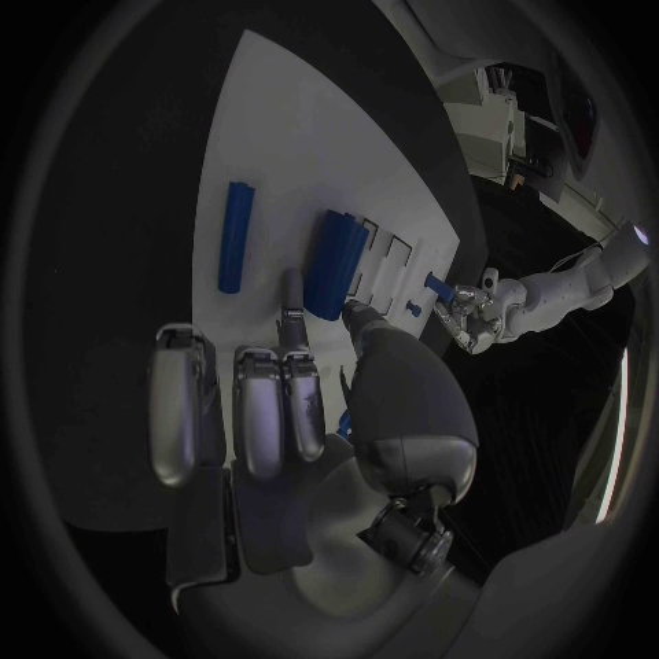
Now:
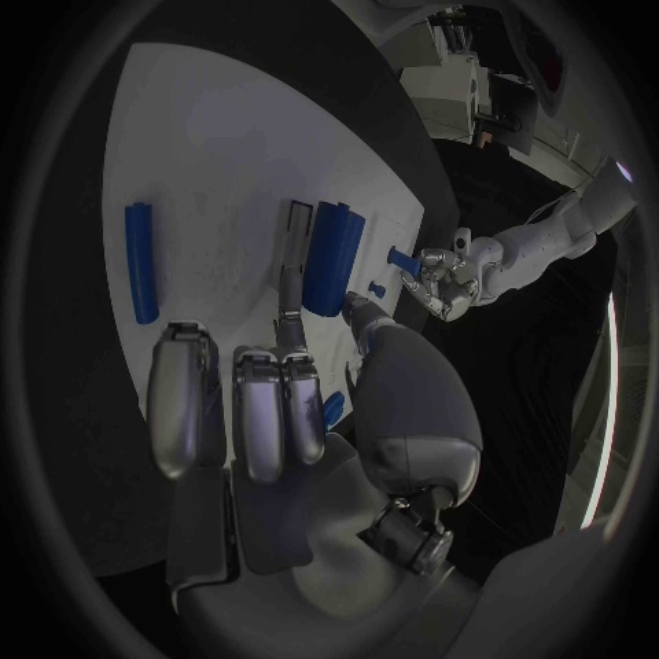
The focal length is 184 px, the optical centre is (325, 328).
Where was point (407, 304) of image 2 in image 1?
[431, 326]
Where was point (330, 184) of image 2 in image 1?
[390, 205]
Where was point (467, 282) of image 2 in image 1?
[492, 319]
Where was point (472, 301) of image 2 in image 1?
[496, 338]
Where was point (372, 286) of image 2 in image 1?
[409, 305]
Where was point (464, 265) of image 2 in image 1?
[491, 304]
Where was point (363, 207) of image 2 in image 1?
[412, 231]
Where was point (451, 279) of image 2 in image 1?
[478, 315]
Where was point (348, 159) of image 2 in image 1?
[406, 187]
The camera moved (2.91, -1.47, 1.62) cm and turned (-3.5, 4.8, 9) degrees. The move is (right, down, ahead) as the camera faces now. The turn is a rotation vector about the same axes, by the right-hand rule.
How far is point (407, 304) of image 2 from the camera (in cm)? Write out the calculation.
Same point in image 1: (431, 326)
Lens distortion: too large to triangulate
Depth by eye ≈ 37.5 cm
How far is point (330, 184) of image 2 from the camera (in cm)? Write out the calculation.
Same point in image 1: (390, 205)
Lens distortion: too large to triangulate
Depth by eye ≈ 13.6 cm
